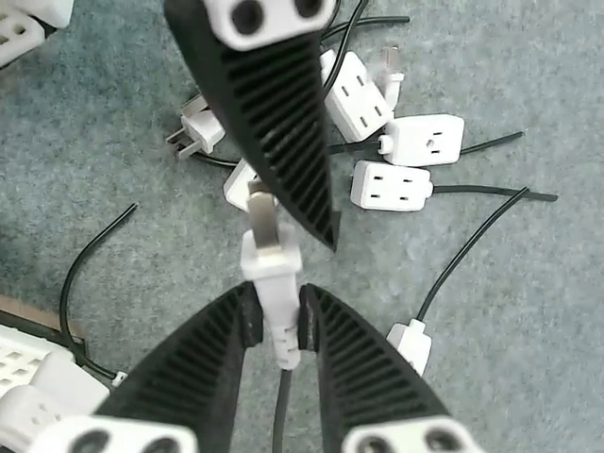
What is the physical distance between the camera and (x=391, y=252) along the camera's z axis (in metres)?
0.30

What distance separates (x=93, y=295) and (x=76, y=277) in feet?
0.04

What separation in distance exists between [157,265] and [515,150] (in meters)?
0.28

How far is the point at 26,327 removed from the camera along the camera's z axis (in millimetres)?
233

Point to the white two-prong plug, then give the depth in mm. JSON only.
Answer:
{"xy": [271, 284], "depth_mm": 116}

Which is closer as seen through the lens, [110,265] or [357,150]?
[110,265]

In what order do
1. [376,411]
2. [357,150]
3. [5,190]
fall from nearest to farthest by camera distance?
[376,411], [5,190], [357,150]

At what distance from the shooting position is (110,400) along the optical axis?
8.1 centimetres

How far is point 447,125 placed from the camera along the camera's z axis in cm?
27.9

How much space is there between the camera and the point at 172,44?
0.24 m

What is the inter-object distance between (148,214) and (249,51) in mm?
190

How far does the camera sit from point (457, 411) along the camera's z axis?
1.126 feet

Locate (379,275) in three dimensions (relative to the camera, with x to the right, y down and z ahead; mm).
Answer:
(48, 34, 303)

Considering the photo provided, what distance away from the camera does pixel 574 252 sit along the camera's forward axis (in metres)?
0.37

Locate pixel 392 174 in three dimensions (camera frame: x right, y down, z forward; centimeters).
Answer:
(5.3, -3.5, 28.0)

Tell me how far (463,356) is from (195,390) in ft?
0.97

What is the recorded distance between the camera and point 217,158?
0.26 metres

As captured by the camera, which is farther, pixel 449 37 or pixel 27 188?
pixel 449 37
